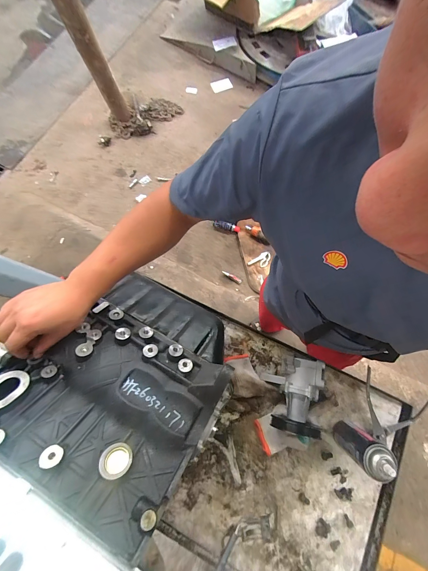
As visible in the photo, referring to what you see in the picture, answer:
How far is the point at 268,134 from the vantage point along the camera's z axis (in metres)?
0.214

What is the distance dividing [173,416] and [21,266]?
106.4cm

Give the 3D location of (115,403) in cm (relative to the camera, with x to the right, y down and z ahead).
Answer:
(-15.0, 18.3, 40.0)

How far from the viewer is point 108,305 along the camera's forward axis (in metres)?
0.478

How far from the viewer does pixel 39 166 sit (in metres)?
1.970

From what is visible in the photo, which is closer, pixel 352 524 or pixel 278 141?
pixel 278 141

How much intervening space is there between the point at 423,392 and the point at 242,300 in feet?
3.802

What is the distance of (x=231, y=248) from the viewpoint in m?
1.573

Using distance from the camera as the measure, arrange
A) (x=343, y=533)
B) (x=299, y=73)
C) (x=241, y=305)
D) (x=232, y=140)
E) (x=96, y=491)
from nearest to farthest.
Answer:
(x=299, y=73) < (x=232, y=140) < (x=96, y=491) < (x=343, y=533) < (x=241, y=305)

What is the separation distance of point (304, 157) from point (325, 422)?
0.585 meters

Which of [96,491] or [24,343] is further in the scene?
[24,343]

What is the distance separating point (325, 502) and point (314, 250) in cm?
58.2

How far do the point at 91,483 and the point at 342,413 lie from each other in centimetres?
52.0

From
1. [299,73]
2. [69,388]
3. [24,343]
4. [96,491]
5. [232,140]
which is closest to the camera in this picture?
[299,73]

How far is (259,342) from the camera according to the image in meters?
0.617

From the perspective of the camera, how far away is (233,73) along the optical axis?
1.862 m

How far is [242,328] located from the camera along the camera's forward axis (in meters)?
0.629

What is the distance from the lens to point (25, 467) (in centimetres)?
33.6

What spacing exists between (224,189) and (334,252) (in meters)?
0.157

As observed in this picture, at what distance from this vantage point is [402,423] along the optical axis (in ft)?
1.749

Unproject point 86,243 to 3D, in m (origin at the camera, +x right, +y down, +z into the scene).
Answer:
(-0.833, -0.296, 1.663)

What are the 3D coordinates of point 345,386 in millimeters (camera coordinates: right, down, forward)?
(329, 243, 570)

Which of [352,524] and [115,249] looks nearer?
[115,249]
